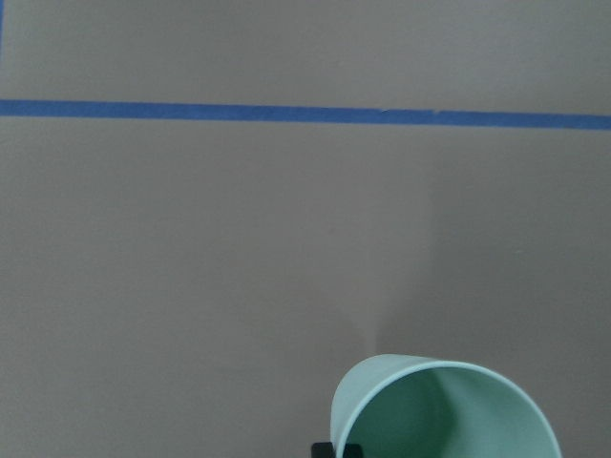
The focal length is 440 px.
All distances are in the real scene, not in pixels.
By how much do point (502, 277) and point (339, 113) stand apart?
0.141 metres

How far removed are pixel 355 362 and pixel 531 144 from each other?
173mm

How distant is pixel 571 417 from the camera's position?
26.5 centimetres

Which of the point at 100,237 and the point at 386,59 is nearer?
the point at 100,237

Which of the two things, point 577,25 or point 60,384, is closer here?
point 60,384

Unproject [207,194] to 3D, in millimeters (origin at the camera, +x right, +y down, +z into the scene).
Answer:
(-58, -22, 262)

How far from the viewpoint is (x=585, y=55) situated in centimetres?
28.5

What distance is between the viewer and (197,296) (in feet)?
0.841

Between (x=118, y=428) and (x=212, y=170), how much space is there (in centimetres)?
15.6

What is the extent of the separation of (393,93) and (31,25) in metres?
0.221

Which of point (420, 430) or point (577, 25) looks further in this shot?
point (577, 25)

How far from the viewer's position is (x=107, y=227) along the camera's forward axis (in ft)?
0.840

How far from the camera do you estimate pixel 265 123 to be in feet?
0.878

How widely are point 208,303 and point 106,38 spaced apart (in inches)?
6.67

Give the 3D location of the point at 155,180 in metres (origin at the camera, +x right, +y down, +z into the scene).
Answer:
(-0.088, -0.030, 0.260)

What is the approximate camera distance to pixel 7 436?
0.243 m

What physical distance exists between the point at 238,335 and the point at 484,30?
24.4cm

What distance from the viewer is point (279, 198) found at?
264 millimetres

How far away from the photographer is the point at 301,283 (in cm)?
26.1

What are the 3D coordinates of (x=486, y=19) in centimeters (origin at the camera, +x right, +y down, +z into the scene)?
(11.5, -13.5, 28.3)

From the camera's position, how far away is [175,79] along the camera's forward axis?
0.266m
